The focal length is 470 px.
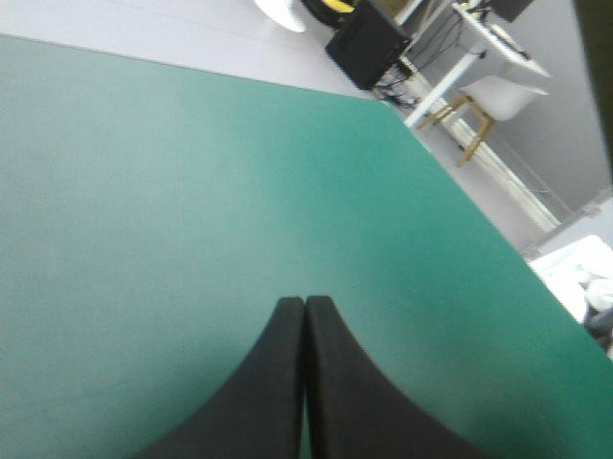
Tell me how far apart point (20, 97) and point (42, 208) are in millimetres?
108

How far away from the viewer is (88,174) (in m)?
0.35

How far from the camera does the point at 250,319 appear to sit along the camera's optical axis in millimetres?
341

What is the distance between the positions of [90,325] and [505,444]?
0.35 metres

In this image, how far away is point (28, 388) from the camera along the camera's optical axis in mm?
241

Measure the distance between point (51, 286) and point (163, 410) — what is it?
0.10m

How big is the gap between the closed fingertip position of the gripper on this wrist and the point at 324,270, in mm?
309

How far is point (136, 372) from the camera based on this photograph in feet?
0.90

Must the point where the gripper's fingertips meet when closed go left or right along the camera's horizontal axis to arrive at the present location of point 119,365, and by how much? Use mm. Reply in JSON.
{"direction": "left", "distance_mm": 106}

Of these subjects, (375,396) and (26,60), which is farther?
(26,60)

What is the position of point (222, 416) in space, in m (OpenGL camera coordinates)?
(-0.011, -0.030, -0.069)

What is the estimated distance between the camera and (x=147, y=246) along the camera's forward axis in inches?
13.33

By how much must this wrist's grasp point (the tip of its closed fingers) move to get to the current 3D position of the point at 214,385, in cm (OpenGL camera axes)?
(-5.6, -8.0, -17.4)

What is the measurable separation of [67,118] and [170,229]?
4.82 inches

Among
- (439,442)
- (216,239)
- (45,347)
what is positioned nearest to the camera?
(439,442)

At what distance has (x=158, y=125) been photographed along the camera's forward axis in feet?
1.42

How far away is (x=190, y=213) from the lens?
380mm

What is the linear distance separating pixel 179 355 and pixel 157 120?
0.753 ft

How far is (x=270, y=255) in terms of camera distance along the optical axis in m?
0.40

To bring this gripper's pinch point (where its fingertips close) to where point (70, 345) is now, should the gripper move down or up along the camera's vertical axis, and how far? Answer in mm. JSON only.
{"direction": "down", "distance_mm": 47}

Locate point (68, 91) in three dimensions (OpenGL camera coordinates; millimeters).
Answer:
(-194, 96, -397)

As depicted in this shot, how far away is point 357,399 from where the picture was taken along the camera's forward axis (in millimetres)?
73

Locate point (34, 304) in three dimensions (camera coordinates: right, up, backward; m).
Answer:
(-0.151, -0.056, -0.271)

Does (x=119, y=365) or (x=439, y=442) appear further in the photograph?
(x=119, y=365)

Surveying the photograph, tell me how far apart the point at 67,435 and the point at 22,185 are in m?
0.17

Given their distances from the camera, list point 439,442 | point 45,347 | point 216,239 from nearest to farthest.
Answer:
point 439,442 → point 45,347 → point 216,239

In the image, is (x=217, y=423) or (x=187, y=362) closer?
(x=217, y=423)
